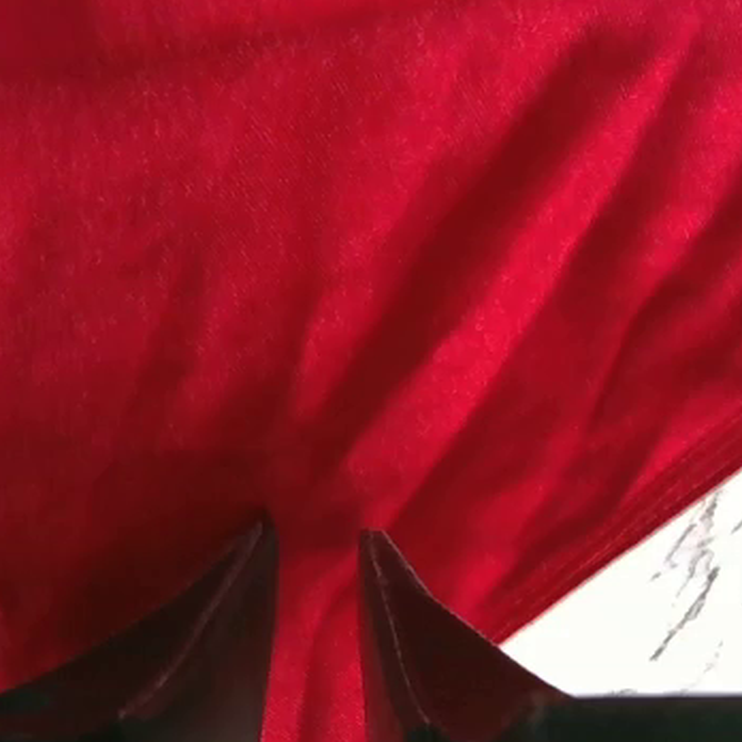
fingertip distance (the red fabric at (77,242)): 6 centimeters
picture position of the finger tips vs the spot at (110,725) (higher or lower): higher
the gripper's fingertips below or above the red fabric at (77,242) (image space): below
